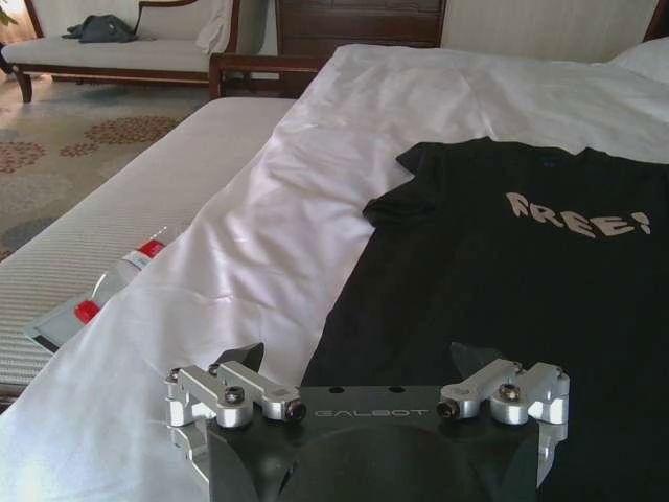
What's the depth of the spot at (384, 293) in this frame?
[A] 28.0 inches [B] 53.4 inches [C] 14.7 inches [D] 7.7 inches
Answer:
[C]
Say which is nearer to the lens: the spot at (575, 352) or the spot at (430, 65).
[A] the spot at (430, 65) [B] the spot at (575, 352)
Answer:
[B]
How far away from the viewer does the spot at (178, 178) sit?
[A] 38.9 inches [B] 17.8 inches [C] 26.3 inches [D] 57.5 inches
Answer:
[A]
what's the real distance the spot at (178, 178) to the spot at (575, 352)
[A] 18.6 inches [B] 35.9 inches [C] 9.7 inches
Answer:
[B]
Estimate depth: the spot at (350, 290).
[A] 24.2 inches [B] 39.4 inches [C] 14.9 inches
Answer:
[C]
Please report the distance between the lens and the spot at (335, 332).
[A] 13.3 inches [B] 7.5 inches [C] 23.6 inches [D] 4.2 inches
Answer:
[A]
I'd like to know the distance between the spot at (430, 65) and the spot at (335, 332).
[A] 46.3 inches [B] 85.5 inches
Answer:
[A]
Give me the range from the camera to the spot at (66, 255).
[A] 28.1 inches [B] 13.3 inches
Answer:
[A]
